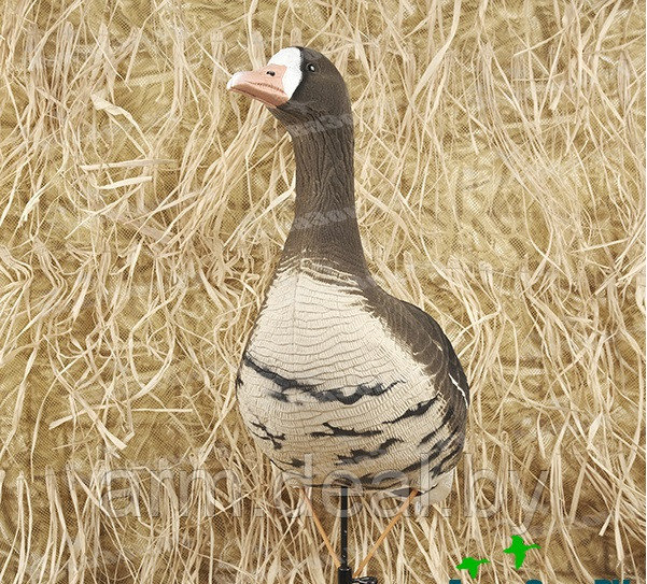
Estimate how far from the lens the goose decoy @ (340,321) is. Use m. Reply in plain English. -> 1.23 m, roughly.
